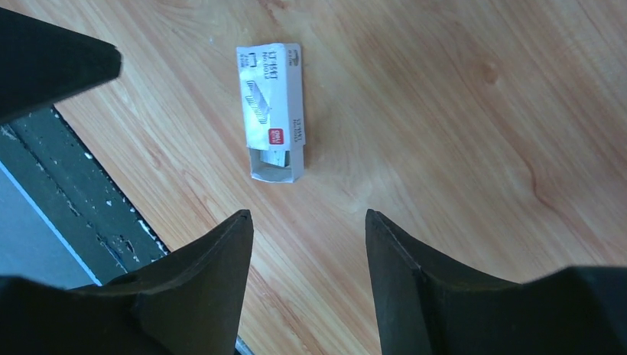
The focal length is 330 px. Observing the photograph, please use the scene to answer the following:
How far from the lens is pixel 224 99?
0.660 ft

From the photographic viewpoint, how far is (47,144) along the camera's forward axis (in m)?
0.291

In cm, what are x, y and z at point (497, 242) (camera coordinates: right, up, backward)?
(9.3, -3.3, -16.6)

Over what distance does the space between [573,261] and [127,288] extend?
0.185 metres

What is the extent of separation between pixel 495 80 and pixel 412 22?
0.145 feet

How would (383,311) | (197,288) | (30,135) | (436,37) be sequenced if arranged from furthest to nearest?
(30,135) → (436,37) → (383,311) → (197,288)

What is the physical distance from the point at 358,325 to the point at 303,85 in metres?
0.161

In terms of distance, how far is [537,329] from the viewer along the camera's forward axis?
0.040 metres

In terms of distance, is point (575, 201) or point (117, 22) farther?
point (117, 22)

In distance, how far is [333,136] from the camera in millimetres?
181

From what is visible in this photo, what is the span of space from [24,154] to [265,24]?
0.288 meters

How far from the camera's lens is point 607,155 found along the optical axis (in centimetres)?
13.6

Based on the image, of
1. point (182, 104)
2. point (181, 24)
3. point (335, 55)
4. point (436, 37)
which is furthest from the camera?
point (182, 104)

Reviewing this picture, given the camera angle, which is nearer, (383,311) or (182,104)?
(383,311)

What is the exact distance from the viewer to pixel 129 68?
22.3 cm

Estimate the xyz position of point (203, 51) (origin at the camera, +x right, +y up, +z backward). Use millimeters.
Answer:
(-67, 76, -195)

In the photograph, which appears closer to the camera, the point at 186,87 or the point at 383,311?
the point at 383,311

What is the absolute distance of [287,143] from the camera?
6.79 inches

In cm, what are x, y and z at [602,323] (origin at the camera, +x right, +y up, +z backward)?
(2.8, -1.4, -3.2)

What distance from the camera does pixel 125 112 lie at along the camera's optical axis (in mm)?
240

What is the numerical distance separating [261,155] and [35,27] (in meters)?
0.113

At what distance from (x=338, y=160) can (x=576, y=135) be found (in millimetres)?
108

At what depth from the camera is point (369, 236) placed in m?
0.134
